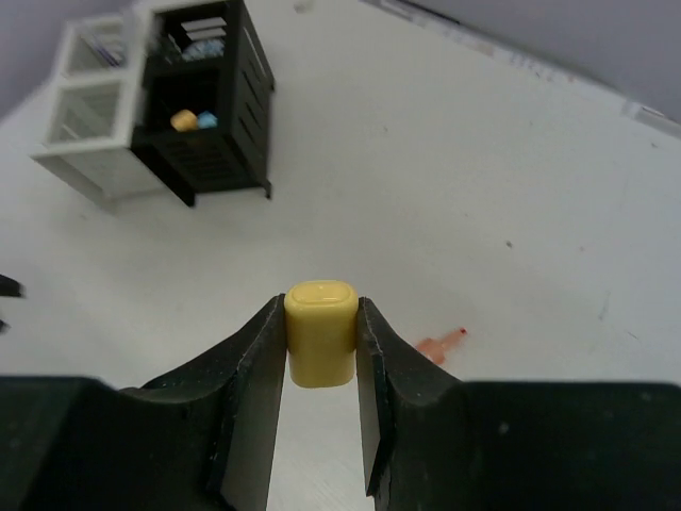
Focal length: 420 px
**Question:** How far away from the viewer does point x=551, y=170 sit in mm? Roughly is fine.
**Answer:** The camera is 473 mm from point x=551, y=170.

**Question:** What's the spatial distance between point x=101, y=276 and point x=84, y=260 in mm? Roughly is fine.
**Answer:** approx 37 mm

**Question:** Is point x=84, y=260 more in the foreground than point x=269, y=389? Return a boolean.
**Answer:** false

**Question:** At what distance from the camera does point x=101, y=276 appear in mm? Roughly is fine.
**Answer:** Looks like 508 mm.

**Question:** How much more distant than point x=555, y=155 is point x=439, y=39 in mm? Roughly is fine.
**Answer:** Point x=439, y=39 is farther by 86 mm.

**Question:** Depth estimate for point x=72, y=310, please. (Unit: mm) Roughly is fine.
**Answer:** That's 497 mm.

